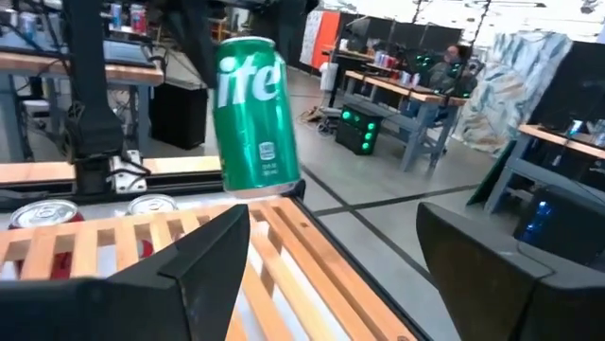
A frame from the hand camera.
Input: After mirroring the image horizontally, which of the two has the larger x coordinate, the green can located at (252, 115) or the red can located at (47, 212)?
Output: the red can
Input: Suppose the green can located at (252, 115) was accidentally set down in the red can located at (47, 212)'s spot. To return it, should it go left or right in this view?
Output: right
